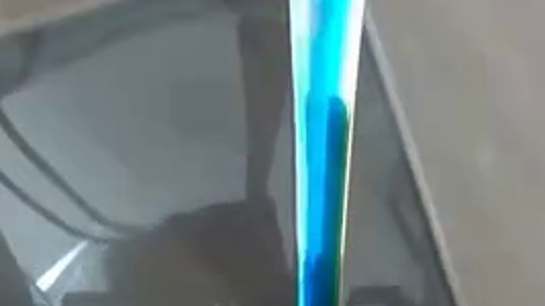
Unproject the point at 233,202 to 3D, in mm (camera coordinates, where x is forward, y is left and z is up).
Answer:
(186, 11, -14)

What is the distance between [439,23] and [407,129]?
0.109 feet

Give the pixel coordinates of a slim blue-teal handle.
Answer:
(321, 86)

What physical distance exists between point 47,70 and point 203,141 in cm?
4.8

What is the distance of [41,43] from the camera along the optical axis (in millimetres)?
188

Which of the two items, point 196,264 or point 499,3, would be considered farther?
point 499,3

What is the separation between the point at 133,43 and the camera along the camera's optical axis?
191 mm

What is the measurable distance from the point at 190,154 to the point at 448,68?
0.079 m

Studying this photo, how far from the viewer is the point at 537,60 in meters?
0.202

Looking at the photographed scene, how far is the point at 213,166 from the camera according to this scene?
0.615ft

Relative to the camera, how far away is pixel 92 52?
189 millimetres

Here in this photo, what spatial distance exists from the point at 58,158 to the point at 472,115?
120mm

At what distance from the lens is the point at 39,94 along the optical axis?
0.186 meters

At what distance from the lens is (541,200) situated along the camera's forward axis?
0.641ft

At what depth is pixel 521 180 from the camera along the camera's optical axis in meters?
0.196

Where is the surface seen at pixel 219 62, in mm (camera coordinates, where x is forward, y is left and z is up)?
(192, 15, 25)
